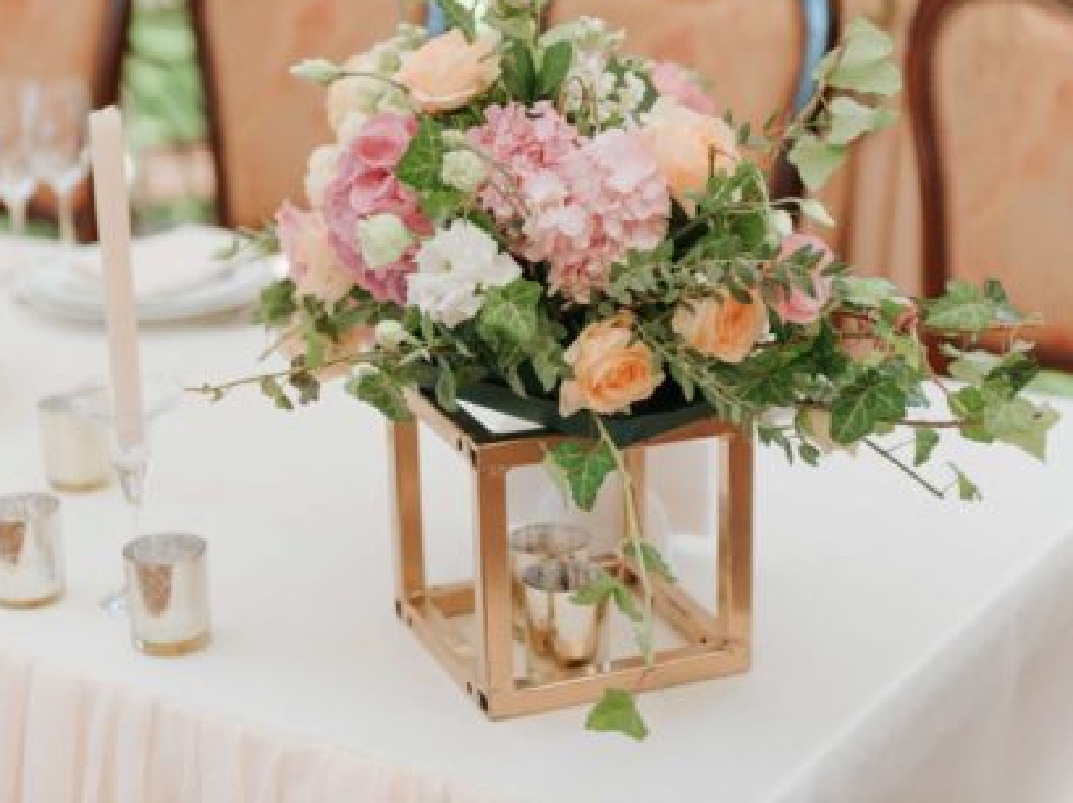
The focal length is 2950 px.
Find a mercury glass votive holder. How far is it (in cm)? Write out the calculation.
Location: (562, 617)
Edge pixels: (560, 670), (562, 560)
Span in the image = √((562 - 560)² + (670 - 560)²) = 110 px
Actual span ≈ 6.8 cm
Distance = focal length × actual span / span in the image = 2950 × 6.8 / 110 = 182.4 cm
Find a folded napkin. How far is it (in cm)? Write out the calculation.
Location: (166, 263)
Edge pixels: (72, 279), (229, 250)
Span in the image = √((229 - 72)² + (279 - 250)²) = 160 px
Actual span ≈ 14.2 cm
Distance = focal length × actual span / span in the image = 2950 × 14.2 / 160 = 261.8 cm
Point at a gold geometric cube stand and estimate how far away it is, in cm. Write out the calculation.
Location: (494, 570)
Edge pixels: (394, 541), (749, 604)
Span in the image = √((749 - 394)² + (604 - 541)²) = 361 px
Actual span ≈ 22.2 cm
Distance = focal length × actual span / span in the image = 2950 × 22.2 / 361 = 181.4 cm
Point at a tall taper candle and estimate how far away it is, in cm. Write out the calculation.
Location: (116, 271)
Edge pixels: (103, 108), (132, 444)
Span in the image = √((132 - 103)² + (444 - 108)²) = 337 px
Actual span ≈ 21.8 cm
Distance = focal length × actual span / span in the image = 2950 × 21.8 / 337 = 190.8 cm
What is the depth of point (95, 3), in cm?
355.6
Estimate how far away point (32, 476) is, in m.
2.20
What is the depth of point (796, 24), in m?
3.01
